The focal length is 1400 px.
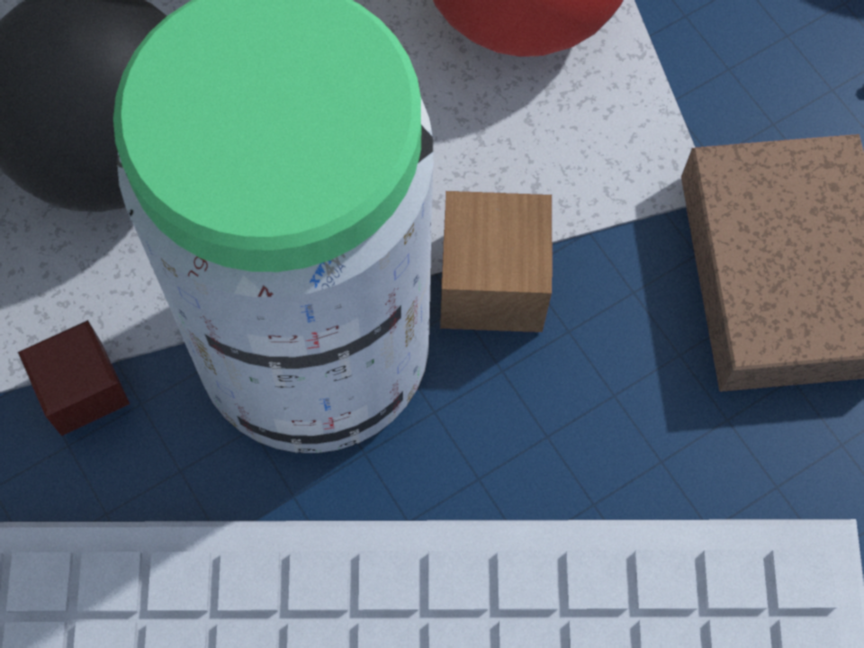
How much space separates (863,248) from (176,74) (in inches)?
8.68

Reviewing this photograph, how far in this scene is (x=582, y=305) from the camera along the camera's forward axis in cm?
42.9

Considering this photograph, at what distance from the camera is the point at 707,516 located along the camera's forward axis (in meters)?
0.405

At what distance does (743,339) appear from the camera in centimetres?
40.2

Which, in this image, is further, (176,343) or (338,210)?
(176,343)

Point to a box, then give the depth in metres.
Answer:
[780,258], 0.411 metres

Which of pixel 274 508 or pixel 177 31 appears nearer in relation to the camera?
pixel 177 31

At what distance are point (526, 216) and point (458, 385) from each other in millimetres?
55

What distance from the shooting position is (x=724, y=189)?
41.9 centimetres

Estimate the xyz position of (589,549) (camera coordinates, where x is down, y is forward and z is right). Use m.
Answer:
(0.063, 0.387, 0.044)

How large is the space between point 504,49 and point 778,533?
168 mm

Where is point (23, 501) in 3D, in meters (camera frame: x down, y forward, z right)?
(0.052, 0.404, -0.118)

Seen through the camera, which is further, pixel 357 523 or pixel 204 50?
pixel 357 523

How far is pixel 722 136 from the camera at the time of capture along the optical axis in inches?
17.74

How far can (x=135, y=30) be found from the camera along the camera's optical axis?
39.0 centimetres

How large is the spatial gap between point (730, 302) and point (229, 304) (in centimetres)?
16.8

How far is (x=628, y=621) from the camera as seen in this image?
0.377 meters

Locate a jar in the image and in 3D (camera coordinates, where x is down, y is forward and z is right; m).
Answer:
(285, 210), at (-0.023, 0.278, -0.029)

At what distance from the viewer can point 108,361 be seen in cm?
40.4
